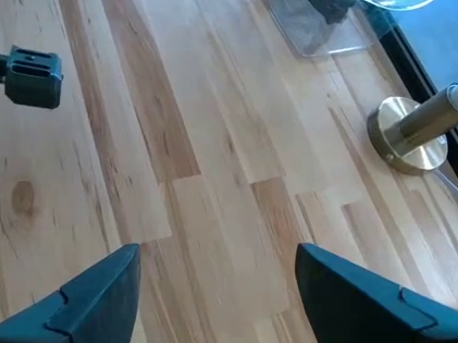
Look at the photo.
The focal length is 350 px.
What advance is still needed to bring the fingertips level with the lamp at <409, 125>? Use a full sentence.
Measured along the approach axis, the fingertips are short of the lamp at <409, 125> by 30.0 cm.

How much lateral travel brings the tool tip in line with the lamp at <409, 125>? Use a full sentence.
The arm's lateral step to align the jaws with the lamp at <409, 125> is 23.4 cm right.

